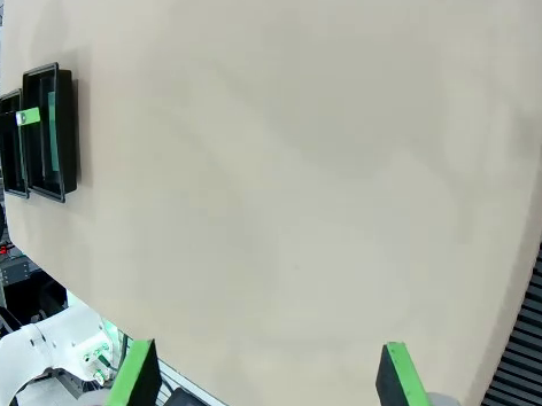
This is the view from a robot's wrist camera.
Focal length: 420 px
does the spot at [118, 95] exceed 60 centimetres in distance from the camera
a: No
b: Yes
a
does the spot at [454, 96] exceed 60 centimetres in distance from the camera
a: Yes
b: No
b
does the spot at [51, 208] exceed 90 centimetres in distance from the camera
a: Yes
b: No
b
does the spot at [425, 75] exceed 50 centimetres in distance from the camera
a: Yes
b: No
b
